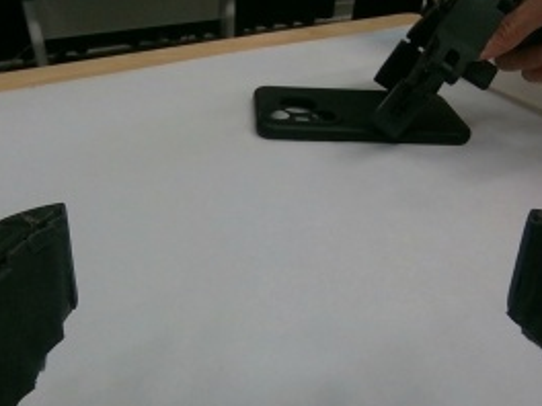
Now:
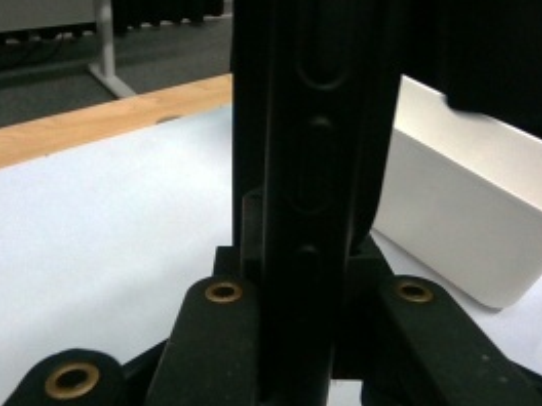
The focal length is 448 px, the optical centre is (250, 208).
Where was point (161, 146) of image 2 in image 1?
[324, 51]
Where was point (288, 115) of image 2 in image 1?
moved
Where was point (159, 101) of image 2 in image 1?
[311, 32]
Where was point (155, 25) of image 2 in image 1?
[268, 28]
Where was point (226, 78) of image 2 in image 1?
[369, 20]
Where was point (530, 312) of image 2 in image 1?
out of view
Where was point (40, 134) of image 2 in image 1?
[217, 48]
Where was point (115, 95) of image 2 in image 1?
hidden
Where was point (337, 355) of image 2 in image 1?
on the gripper
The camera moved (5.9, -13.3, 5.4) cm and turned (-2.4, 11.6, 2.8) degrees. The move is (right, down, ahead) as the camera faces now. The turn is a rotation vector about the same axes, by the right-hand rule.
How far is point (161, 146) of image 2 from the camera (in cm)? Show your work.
Match in image 1: (324, 51)
Lens distortion: small
With the camera's turn undone = (324, 51) rotated by (2.4, -11.6, -2.8) degrees = (225, 30)
Shift in y = 30 - 146 = -116 px
Pixels from centre = 30 - 208 = -178 px
Depth = (focal length * move down - pixels from centre * move ahead) / shift = (448 * (-13.3) - (-178) * 5.4) / (-116) = (-5958.4 - (-961.2)) / (-116) = -4997.2 / (-116) = 43.1 cm
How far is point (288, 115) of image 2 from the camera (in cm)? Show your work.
Match in image 1: it moved, so can't triangulate
Depth ~ 5.9 cm
